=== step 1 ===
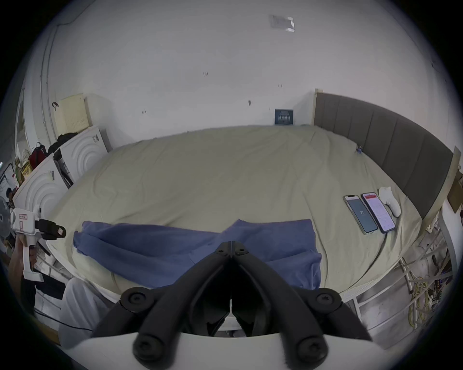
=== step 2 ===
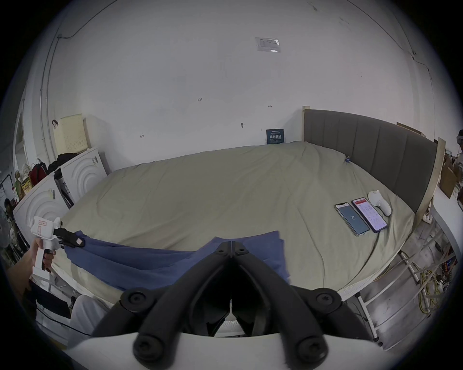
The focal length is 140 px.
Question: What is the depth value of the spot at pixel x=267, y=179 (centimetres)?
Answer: 58.5

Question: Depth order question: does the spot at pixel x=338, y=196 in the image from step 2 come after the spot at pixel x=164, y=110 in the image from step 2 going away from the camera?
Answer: No

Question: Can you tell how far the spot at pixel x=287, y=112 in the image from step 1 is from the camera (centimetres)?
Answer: 105.0

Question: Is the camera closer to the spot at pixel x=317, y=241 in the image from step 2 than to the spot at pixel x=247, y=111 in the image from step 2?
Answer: Yes

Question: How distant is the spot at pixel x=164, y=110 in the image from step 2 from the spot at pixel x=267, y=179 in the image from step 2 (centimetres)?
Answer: 110.4

